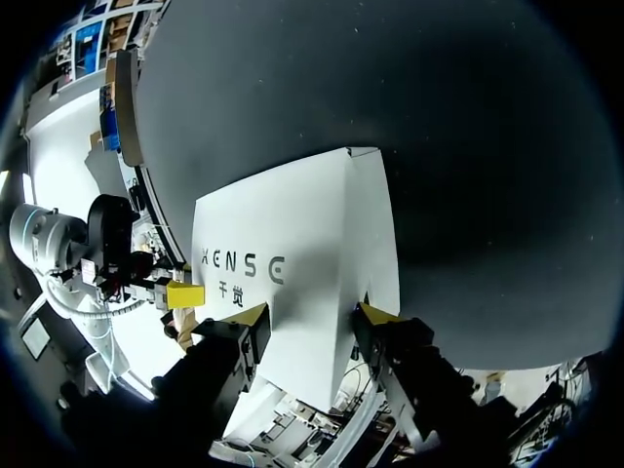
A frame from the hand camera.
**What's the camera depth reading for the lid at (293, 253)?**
10.6 cm

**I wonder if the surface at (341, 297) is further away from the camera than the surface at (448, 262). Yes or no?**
no

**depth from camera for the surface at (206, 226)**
18.6 cm

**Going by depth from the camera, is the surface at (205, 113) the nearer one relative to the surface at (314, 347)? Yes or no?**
no

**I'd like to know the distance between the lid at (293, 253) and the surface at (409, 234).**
8.0 cm

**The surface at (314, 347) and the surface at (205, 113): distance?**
27.1 cm

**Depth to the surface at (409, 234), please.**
13.0 cm

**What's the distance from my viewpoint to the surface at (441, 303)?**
13.6 cm

